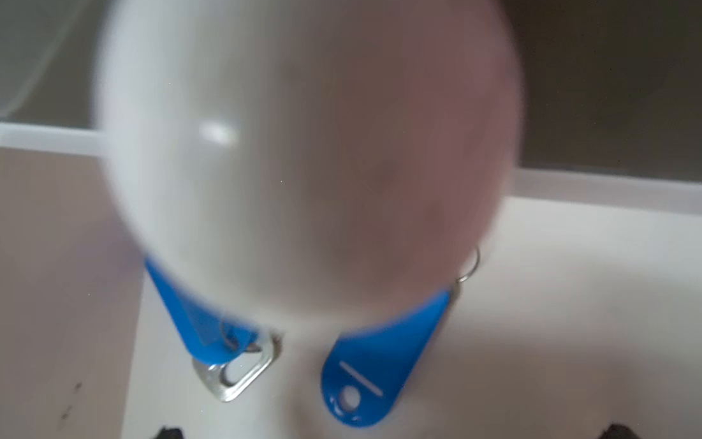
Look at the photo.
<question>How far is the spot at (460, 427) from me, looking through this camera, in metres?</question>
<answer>The depth of the spot at (460, 427) is 0.139 m.</answer>
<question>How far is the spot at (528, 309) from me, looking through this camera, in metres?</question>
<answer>The depth of the spot at (528, 309) is 0.141 m.</answer>
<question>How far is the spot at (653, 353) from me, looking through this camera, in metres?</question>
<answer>The depth of the spot at (653, 353) is 0.128 m.</answer>
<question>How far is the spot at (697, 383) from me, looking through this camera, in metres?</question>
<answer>The depth of the spot at (697, 383) is 0.124 m.</answer>
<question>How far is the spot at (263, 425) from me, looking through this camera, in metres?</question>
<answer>The depth of the spot at (263, 425) is 0.155 m.</answer>
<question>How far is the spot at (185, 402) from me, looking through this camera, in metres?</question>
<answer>The depth of the spot at (185, 402) is 0.163 m.</answer>
